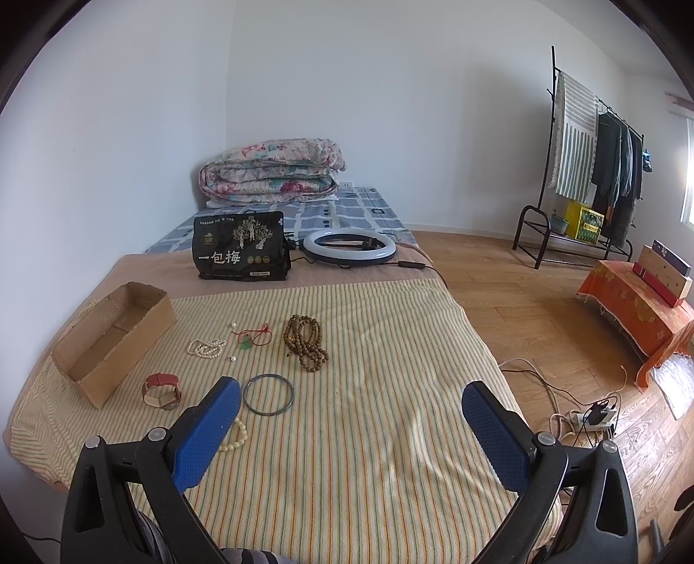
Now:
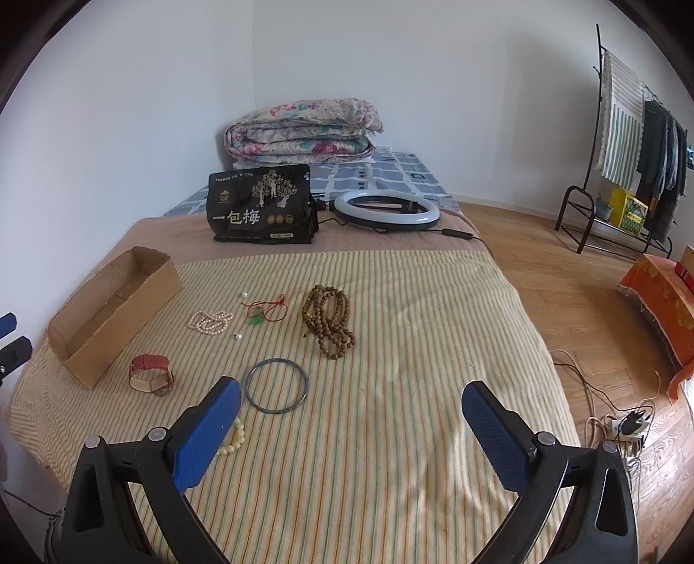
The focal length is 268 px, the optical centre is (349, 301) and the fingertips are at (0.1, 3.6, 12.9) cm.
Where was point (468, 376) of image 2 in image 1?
[421, 379]
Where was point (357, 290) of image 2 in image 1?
[327, 317]
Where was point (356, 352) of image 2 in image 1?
[330, 366]
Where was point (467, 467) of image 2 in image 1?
[426, 446]
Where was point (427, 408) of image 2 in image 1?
[389, 405]
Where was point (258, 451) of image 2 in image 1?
[259, 445]
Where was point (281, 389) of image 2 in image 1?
[273, 397]
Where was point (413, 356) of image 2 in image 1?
[375, 367]
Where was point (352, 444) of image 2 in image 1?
[333, 433]
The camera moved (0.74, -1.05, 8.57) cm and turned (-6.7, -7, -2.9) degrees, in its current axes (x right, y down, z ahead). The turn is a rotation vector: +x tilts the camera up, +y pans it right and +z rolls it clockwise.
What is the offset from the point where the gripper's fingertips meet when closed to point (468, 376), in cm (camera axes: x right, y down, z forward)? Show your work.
Same point in image 1: (421, 379)
Lens distortion: too large to triangulate
Depth ≈ 27.8 cm
Right of the camera ≈ 13.7 cm
Down from the camera ≈ 8.7 cm
Offset = (right, down, depth) − fingertips = (13.7, 8.7, 27.8) − (0.1, 3.6, 12.9) = (13.6, 5.1, 14.9) cm
If I closed now, would that point be between the fingertips? no
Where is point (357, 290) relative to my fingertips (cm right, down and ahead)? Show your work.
Same point in image 1: (327, 317)
Lens distortion: small
Corrected for the turn = (327, 317) rotated by (6.7, 7, 2.9) degrees = (360, 285)
Disparity in y = 285 − 290 = -5 px, too small to triangulate
Depth ≈ 38.8 cm
Right of the camera = (x − centre x) × depth ÷ focal length = (357 − 349) × 38.8 ÷ 268 = 1.2 cm
Down from the camera = (y − centre y) × depth ÷ focal length = (290 − 301) × 38.8 ÷ 268 = -1.6 cm
Offset = (right, down, depth) − fingertips = (1.2, -1.6, 38.8) − (0.1, 3.6, 12.9) = (1.1, -5.2, 25.9) cm
If I closed now, would that point be between the fingertips? no
